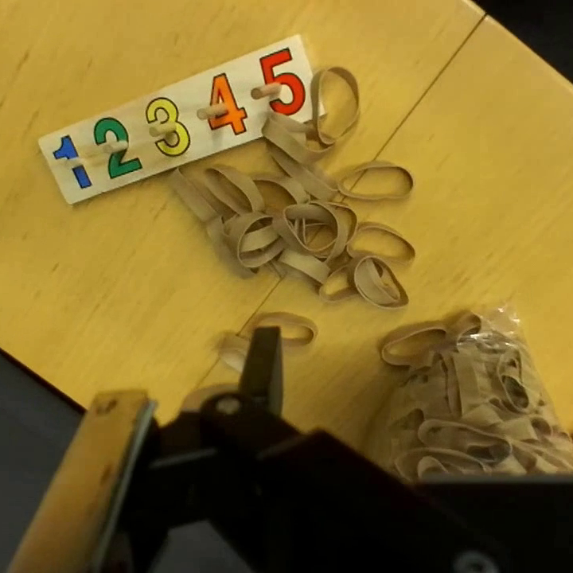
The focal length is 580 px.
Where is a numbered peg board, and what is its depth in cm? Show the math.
Position in the image: (150, 136)
Edge pixels: (167, 86), (196, 159)
Size in the image = sqrt((196 - 167)**2 + (159 - 86)**2) = 79 px
Real size ~ 5.2 cm
Depth = focal length * real size / size in the image = 580 * 5.2 / 79 = 38.2 cm
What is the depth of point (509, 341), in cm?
41.5
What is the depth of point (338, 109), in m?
0.402
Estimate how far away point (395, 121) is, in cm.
39.8
